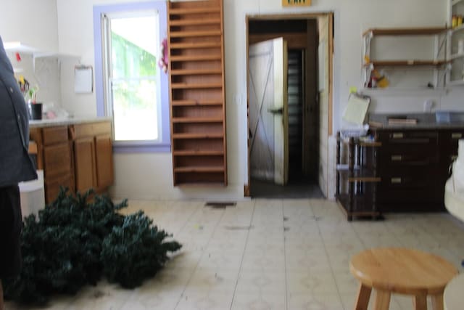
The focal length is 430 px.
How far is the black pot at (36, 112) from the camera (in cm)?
391.0
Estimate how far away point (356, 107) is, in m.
4.453
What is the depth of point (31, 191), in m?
2.965
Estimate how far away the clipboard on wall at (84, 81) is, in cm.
489.8
